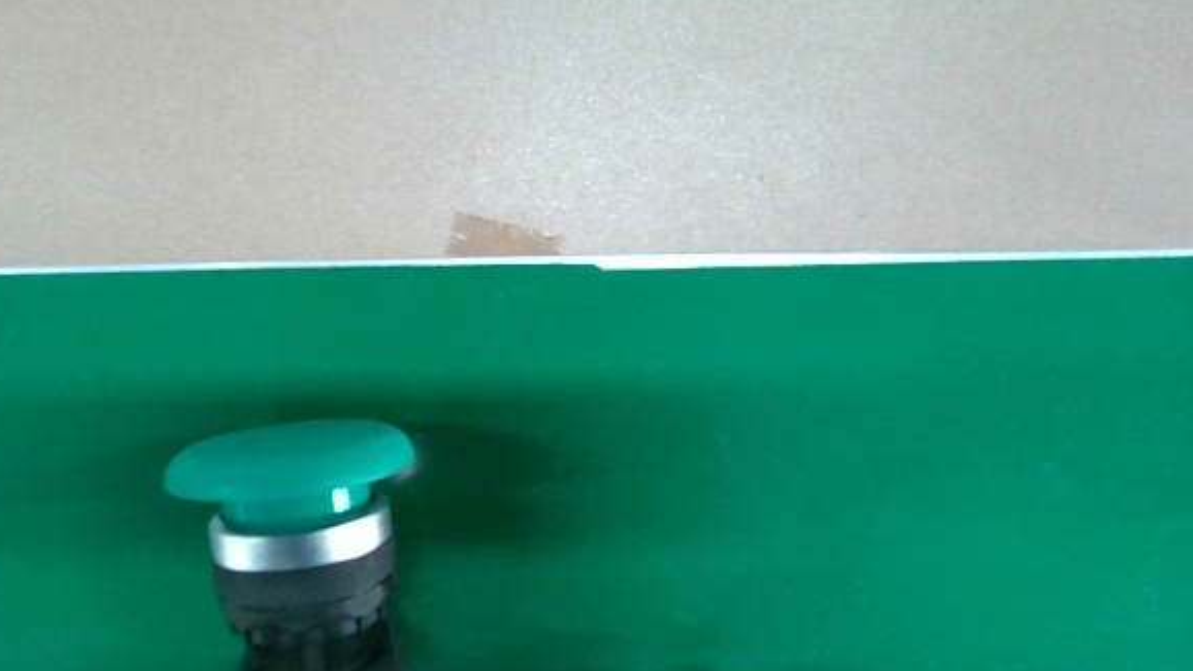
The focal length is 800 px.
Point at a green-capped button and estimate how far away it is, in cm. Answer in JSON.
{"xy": [292, 475], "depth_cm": 12.6}
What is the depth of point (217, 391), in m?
0.144
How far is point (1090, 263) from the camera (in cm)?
14.1
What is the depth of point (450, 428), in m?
0.145
